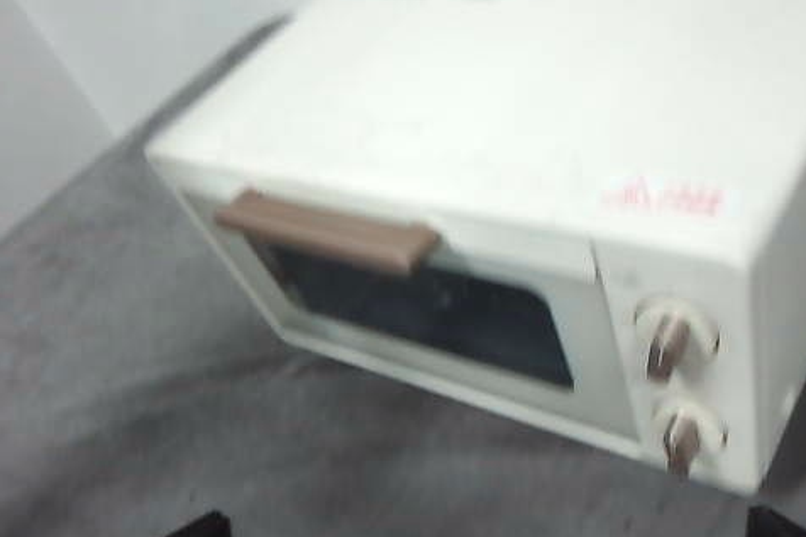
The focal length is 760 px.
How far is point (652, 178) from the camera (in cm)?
31.2
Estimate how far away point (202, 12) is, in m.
1.085
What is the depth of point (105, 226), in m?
0.808
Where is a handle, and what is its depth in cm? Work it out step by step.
Pixel: (366, 243)
Opposite edges: (322, 254), (330, 212)
Span in the image = √((330 - 322)² + (254 - 212)²) = 43 px
Physical span ≈ 2.2 cm
Distance = focal length × physical span / span in the image = 760 × 2.2 / 43 = 38.9 cm
